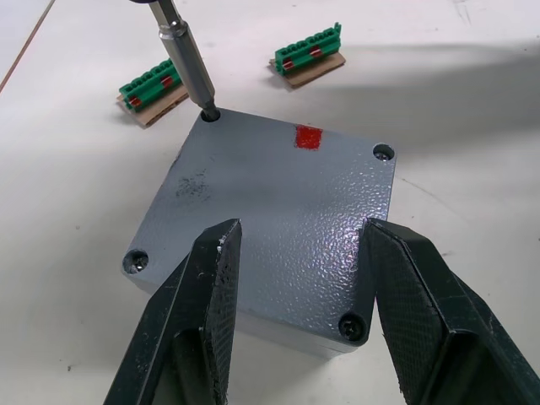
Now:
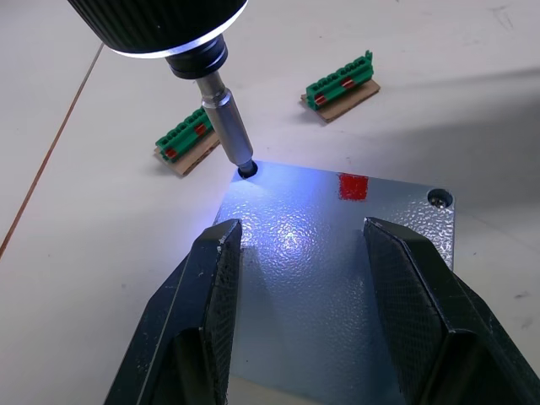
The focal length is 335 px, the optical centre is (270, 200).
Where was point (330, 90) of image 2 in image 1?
[298, 57]
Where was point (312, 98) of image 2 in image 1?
[280, 62]
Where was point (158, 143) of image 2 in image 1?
[121, 90]
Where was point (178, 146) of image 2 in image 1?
[143, 95]
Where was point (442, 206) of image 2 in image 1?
[385, 160]
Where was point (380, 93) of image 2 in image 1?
[346, 66]
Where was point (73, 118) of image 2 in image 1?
[30, 58]
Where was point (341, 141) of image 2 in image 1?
[304, 107]
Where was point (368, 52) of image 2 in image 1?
[337, 24]
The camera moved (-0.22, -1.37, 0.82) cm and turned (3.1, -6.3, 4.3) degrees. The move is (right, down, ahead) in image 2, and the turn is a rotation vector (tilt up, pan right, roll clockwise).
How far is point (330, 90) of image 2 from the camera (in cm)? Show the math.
Match in image 1: (298, 57)
Lens distortion: small
Without the rotation = (298, 57) rotated by (-3.1, 6.3, -4.3) degrees = (324, 73)
Parallax in y = 73 - 90 = -17 px
Pixels from centre = 73 - 200 = -127 px
Depth = (focal length × move down - pixels from centre × move ahead) / parallax = (335 × (-1.37) - (-127) × 0.82) / (-17) = (-458.95 - (-104.14)) / (-17) = -354.81 / (-17) = 20.9 cm
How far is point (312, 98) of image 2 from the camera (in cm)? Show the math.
Match in image 1: (280, 62)
Lens distortion: small
Without the rotation = (280, 62) rotated by (-3.1, 6.3, -4.3) degrees = (307, 80)
Parallax in y = 80 - 98 = -18 px
Pixels from centre = 80 - 200 = -120 px
Depth = (focal length × move down - pixels from centre × move ahead) / parallax = (335 × (-1.37) - (-120) × 0.82) / (-18) = (-458.95 - (-98.4)) / (-18) = -360.55 / (-18) = 20.0 cm
